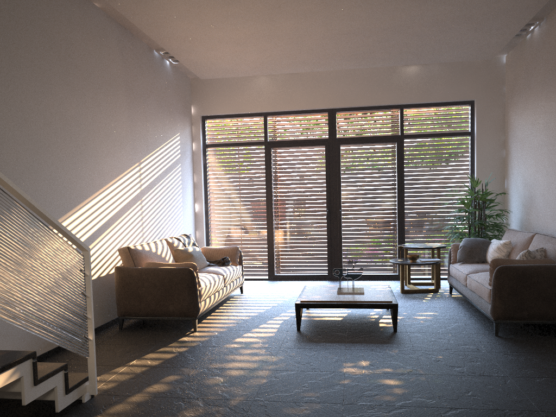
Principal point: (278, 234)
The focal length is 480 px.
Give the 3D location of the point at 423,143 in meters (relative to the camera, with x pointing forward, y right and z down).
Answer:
(7.97, 2.41, -1.52)

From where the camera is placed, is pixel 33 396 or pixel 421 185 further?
pixel 421 185

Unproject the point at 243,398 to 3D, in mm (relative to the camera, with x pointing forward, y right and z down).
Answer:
(3295, -236, 1119)

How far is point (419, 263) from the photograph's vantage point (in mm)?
6773

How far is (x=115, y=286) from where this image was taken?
5232 mm

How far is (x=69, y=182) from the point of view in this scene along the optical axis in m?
4.70

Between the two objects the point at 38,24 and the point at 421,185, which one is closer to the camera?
the point at 38,24

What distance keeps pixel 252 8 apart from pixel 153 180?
2703mm

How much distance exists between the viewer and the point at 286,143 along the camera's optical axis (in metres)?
8.25

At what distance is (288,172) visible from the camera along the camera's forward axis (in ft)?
27.3

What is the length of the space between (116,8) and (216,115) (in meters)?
3.42

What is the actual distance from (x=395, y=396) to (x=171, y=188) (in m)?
5.08

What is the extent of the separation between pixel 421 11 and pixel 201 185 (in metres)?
4.54

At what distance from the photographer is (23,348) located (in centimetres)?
400

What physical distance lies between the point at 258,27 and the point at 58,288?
407cm

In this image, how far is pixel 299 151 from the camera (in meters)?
8.28

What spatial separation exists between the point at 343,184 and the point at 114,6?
4.53 metres

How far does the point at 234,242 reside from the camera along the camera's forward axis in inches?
337

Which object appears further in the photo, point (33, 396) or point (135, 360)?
point (135, 360)

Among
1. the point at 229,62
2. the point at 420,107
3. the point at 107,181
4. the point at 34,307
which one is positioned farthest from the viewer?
the point at 420,107

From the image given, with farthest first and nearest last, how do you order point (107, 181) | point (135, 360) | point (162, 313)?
point (107, 181), point (162, 313), point (135, 360)

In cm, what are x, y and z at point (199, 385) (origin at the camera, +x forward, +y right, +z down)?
(356, -58, 111)

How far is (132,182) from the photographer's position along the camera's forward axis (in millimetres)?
6055
